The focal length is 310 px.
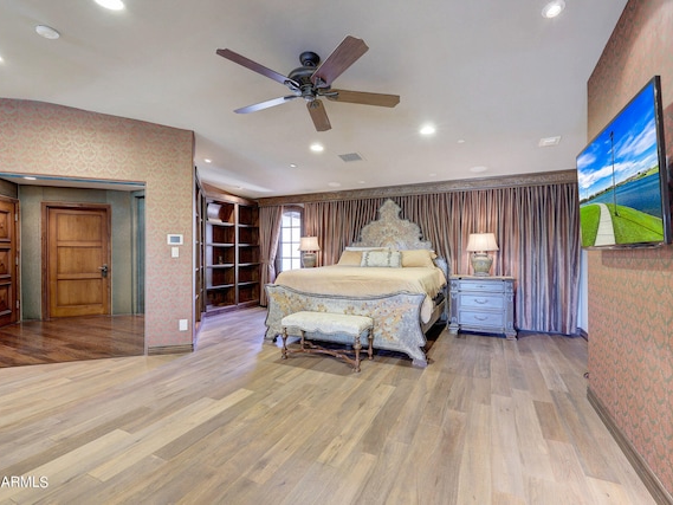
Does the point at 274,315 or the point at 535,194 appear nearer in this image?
the point at 274,315

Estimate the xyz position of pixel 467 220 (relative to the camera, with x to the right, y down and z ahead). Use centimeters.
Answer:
(222, -54, 521)

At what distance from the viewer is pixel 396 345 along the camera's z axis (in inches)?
130

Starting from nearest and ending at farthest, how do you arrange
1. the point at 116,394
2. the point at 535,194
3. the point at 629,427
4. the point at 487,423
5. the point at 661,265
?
the point at 661,265 → the point at 629,427 → the point at 487,423 → the point at 116,394 → the point at 535,194

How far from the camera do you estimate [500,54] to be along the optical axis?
2.08m

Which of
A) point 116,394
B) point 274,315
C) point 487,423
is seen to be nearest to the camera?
point 487,423

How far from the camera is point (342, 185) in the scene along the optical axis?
5.78 meters

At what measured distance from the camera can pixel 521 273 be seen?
4851mm

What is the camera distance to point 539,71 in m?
2.24

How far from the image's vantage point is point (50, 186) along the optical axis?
544cm

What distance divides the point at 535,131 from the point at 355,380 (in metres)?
3.12

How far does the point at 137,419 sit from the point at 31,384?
139 cm

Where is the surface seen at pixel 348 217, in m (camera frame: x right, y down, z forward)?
(0.24, -0.71, 6.20)

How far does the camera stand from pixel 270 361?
11.0ft

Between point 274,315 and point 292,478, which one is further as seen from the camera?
point 274,315

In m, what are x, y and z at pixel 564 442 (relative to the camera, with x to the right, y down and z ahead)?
(1.38, 1.15, 1.86)

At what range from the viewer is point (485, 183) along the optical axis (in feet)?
16.5

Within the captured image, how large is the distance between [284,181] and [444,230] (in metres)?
2.93

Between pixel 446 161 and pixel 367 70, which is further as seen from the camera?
pixel 446 161

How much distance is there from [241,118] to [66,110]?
180 centimetres

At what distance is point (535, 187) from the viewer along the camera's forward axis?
4.78m

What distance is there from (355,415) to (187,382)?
1.55m

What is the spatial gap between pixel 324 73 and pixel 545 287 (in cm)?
454
